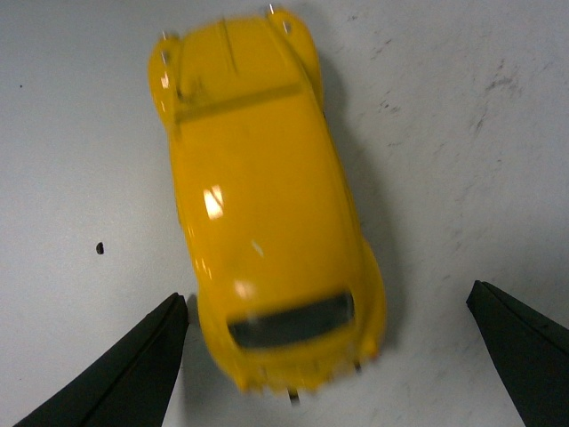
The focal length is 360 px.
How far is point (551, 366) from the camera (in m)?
0.07
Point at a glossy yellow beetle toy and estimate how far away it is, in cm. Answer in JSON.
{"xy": [291, 297], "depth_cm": 7.5}
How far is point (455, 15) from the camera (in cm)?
12.4
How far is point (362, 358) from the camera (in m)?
0.09
